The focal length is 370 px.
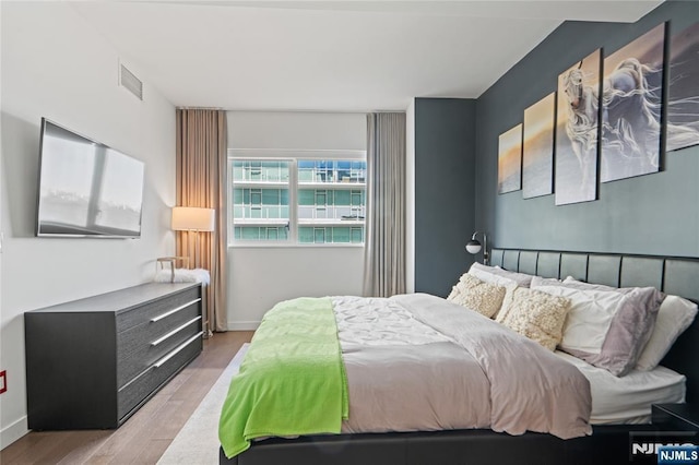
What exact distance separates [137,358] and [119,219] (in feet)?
3.96

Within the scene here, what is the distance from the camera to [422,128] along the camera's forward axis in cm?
435

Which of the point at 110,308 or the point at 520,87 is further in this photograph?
the point at 520,87

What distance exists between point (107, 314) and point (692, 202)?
3.30 meters

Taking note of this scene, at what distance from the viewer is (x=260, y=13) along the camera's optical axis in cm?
266

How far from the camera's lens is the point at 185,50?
3.21 m

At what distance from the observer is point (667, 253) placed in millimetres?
1924

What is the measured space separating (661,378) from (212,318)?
4413mm

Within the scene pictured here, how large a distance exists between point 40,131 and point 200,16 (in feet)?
4.33

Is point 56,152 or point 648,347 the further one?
point 56,152

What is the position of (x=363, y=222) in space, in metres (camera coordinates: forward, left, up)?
(5.02, -0.18, 0.14)

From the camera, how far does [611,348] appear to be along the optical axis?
1.78 m

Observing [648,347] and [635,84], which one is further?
[635,84]

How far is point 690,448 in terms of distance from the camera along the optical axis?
1.47 metres

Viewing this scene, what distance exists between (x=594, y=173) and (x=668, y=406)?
55.9 inches

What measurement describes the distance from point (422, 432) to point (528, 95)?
9.62 feet

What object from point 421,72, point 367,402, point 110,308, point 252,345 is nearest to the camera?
point 367,402

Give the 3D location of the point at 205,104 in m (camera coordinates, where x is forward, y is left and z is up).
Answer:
(4.57, 1.76, 1.57)

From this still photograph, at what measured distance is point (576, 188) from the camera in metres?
2.59

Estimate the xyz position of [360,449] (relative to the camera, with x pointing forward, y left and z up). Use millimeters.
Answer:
(1604, -49, -935)

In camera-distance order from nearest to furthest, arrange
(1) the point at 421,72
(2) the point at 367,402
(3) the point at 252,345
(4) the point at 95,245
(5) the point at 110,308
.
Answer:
(2) the point at 367,402 < (3) the point at 252,345 < (5) the point at 110,308 < (4) the point at 95,245 < (1) the point at 421,72

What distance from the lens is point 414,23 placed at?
9.18ft

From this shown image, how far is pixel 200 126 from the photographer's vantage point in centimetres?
471
